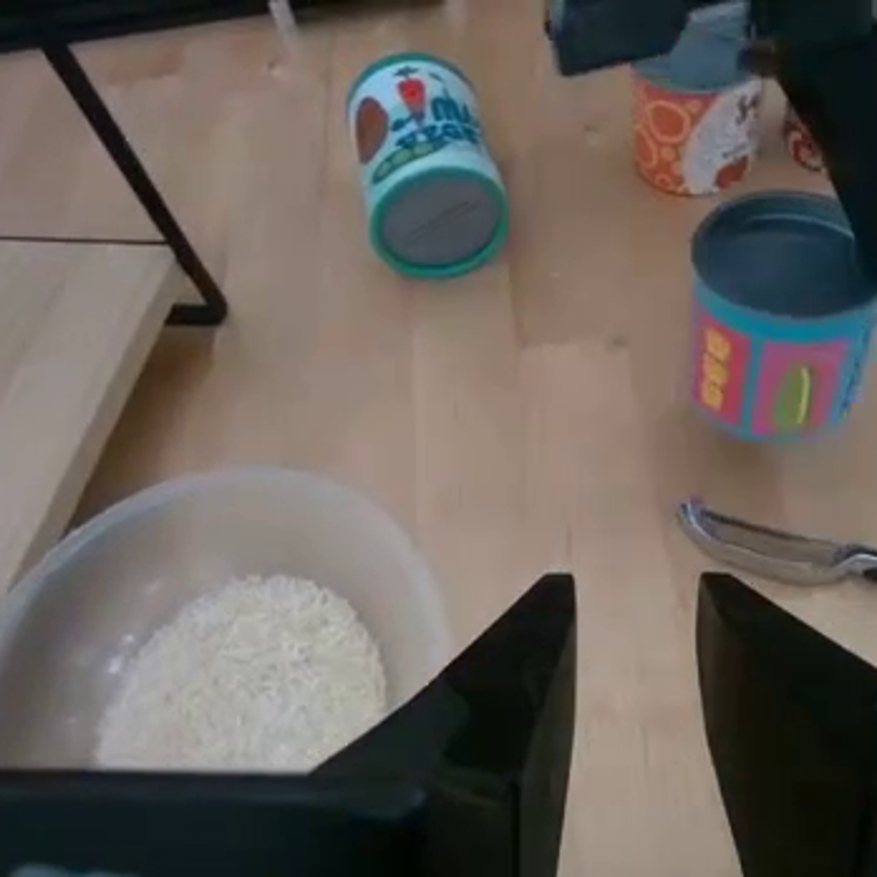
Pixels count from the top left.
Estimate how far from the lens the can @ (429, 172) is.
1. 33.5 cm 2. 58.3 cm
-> 1
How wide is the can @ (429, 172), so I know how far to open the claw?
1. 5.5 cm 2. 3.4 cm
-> 1
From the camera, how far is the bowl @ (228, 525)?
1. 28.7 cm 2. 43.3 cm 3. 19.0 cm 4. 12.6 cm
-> 1
